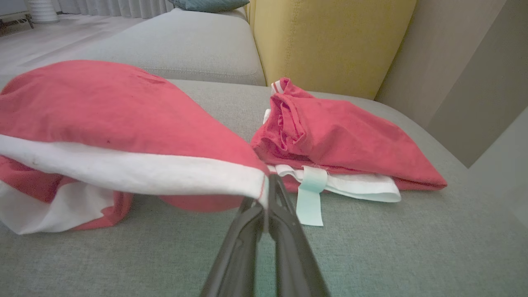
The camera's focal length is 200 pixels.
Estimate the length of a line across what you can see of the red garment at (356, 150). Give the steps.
Real size ≈ 21.3 cm
Edge pixels: (268, 117), (446, 185)
Size in the image = √((446 - 268)² + (185 - 117)²) = 191 px
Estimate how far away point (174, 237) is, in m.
0.155
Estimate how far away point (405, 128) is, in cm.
36.1
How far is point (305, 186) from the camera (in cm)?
19.1
